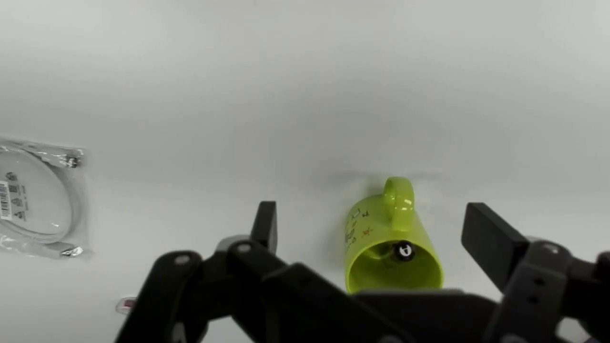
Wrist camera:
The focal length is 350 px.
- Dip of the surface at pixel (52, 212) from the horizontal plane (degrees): 0 degrees
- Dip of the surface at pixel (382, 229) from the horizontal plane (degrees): 87 degrees
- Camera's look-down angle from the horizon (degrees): 69 degrees
